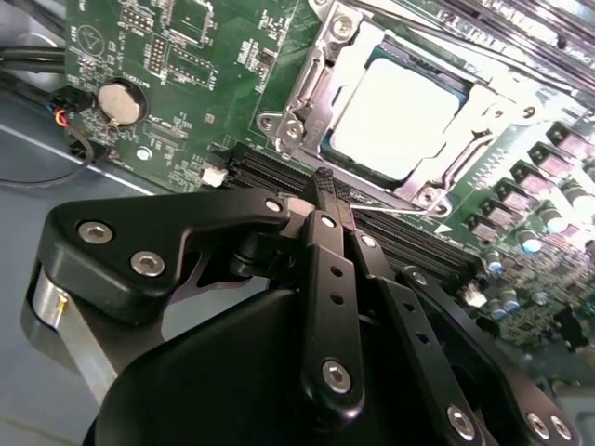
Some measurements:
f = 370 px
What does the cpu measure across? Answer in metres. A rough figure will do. ~0.04 m
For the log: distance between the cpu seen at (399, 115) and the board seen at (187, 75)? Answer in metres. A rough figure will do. ~0.09 m
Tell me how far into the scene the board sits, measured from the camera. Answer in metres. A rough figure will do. ~0.16 m
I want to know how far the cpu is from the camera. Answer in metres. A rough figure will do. ~0.15 m
